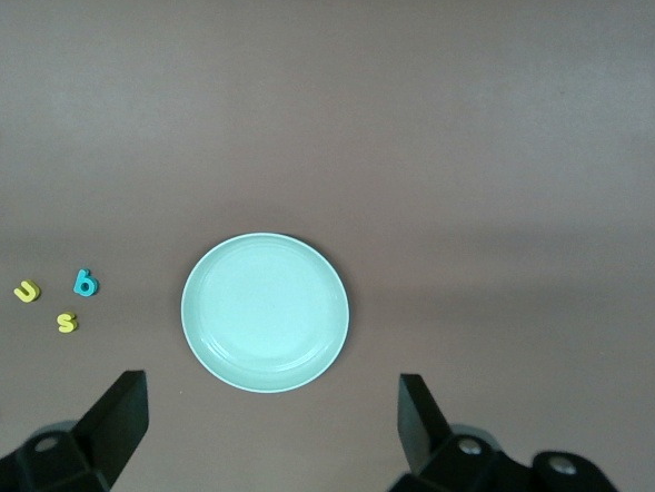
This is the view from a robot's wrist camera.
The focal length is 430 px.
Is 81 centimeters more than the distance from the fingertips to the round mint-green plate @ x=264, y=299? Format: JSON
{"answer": true}
